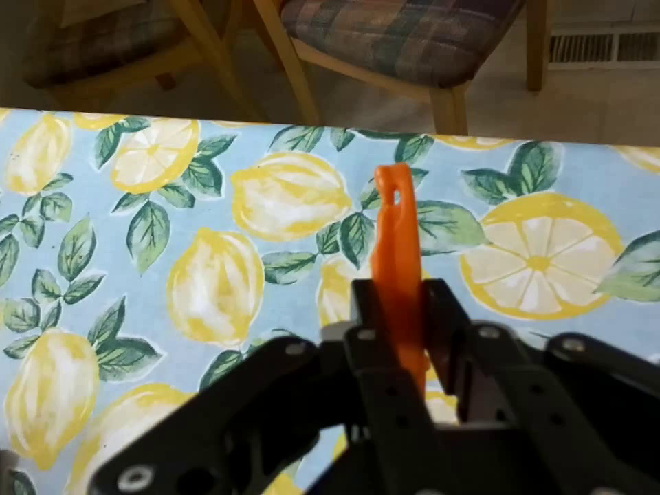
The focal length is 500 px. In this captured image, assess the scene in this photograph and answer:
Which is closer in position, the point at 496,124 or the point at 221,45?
the point at 221,45

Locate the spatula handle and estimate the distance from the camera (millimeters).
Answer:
(398, 240), 166 millimeters

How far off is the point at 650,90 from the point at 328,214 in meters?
1.162

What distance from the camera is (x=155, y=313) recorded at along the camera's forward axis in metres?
0.321

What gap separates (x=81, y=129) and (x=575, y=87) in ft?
3.793

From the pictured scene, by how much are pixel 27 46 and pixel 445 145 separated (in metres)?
1.168

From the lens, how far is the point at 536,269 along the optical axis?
0.269 metres

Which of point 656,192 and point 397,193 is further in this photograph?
point 656,192

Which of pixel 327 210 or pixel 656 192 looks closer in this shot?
pixel 656 192

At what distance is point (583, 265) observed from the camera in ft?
0.863

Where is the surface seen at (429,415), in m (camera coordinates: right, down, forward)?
(0.018, 0.030, 0.092)

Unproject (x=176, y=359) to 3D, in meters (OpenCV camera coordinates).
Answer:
(-0.093, 0.068, 0.301)

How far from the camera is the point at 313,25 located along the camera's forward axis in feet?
2.923

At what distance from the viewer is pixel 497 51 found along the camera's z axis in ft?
4.384

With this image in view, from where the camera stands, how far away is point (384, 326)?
13.1cm

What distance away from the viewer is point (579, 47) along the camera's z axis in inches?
50.18

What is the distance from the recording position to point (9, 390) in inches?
12.79

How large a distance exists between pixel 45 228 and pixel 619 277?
1.277 feet
